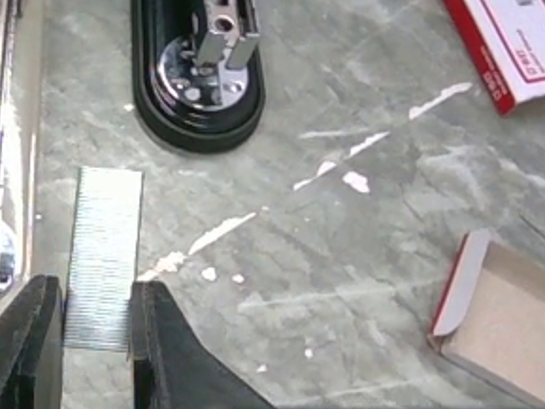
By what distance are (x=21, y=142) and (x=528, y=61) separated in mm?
177

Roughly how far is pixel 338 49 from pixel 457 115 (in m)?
0.046

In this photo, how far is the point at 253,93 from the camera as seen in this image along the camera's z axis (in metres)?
0.260

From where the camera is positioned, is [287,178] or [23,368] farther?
[287,178]

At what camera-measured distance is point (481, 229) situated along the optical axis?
0.277 meters

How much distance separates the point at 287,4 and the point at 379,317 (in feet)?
0.376

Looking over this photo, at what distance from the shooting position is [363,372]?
0.792 feet

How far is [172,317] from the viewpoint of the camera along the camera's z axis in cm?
12.1

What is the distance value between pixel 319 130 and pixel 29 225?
101 mm

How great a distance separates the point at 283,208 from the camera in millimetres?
256

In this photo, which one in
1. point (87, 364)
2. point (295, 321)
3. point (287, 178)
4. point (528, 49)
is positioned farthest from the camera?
point (528, 49)

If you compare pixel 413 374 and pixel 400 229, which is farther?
pixel 400 229

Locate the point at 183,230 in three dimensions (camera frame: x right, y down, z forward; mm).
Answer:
(-27, 8, 242)

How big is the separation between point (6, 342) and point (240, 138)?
157mm

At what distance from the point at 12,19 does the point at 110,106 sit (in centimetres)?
4.1

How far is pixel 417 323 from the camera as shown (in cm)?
25.4

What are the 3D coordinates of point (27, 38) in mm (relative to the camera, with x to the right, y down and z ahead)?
(-74, -50, 238)

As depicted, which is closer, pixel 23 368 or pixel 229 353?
pixel 23 368

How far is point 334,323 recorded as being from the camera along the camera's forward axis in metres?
0.245

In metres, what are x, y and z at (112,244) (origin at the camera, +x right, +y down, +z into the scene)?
(-0.030, 0.007, 0.151)

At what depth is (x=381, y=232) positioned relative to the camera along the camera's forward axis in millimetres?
263

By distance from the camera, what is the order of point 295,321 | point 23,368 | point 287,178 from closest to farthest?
point 23,368
point 295,321
point 287,178

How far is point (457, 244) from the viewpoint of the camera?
0.271m
